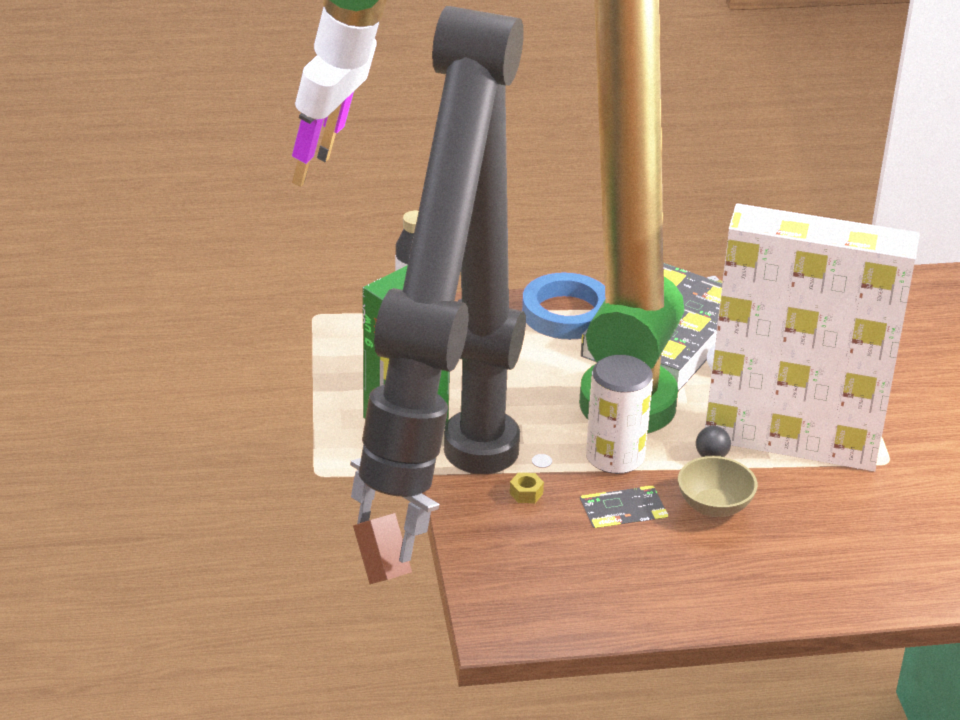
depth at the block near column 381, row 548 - 1.97 metres
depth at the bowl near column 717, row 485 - 2.28 metres
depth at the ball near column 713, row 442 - 2.30 metres
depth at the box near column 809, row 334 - 2.23 metres
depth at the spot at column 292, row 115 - 4.52 metres
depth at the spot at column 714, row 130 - 4.53 metres
